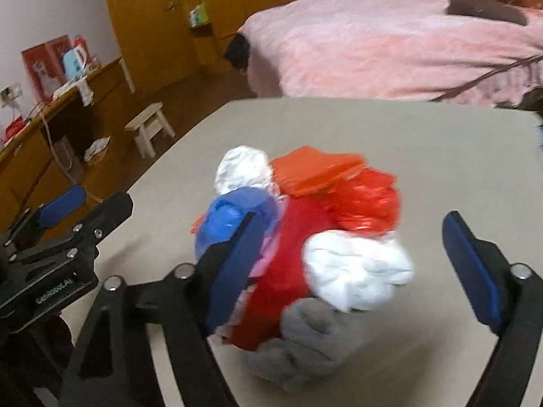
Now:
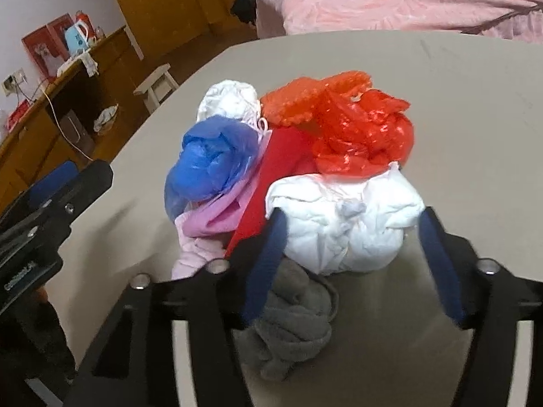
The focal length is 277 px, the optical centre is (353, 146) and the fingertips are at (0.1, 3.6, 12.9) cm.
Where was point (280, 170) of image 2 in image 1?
[298, 232]
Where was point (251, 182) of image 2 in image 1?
[274, 239]
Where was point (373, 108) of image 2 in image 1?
[369, 185]
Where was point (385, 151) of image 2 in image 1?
[382, 218]
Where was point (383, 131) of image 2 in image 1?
[380, 203]
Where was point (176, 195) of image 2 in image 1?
[205, 243]
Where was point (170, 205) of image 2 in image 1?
[199, 251]
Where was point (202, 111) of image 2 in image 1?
[221, 173]
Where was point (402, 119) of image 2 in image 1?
[393, 191]
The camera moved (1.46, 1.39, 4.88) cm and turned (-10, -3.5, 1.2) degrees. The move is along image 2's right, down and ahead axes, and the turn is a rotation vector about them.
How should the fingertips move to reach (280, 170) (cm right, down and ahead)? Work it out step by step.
Match in image 1: (298, 232)
Lens distortion: small
Corrected for the turn = (298, 232) rotated by (10, 3.5, -1.2) degrees = (318, 182)
Disparity in x = 318 − 280 = 38 px
Pixels from centre = 318 − 353 = -35 px
Depth = (focal length × move right − pixels from centre × move ahead) ÷ disparity = (277 × 1.46 − (-35) × 4.88) ÷ 38 = (404.42 − (-170.8)) ÷ 38 = 575.22 ÷ 38 = 15.1 cm
Right of the camera ≈ -4.1 cm
Down from the camera ≈ 1.4 cm
From the fingertips = (right, down, depth) − fingertips = (-4.1, 1.4, 15.1) − (0.1, 3.6, 12.9) = (-4.2, -2.2, 2.2) cm
Between the fingers? no
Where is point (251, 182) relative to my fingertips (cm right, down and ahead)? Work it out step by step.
Match in image 1: (274, 239)
Lens distortion: small
Corrected for the turn = (274, 239) rotated by (10, 3.5, -1.2) degrees = (296, 188)
Disparity in x = 296 − 251 = 45 px
Pixels from centre = 296 − 353 = -57 px
Depth = (focal length × move right − pixels from centre × move ahead) ÷ disparity = (277 × 1.46 − (-57) × 4.88) ÷ 45 = (404.42 − (-278.16)) ÷ 45 = 682.58 ÷ 45 = 15.2 cm
Right of the camera ≈ -5.9 cm
Down from the camera ≈ 2.1 cm
From the fingertips = (right, down, depth) − fingertips = (-5.9, 2.1, 15.2) − (0.1, 3.6, 12.9) = (-6.0, -1.5, 2.3) cm
Between the fingers? no
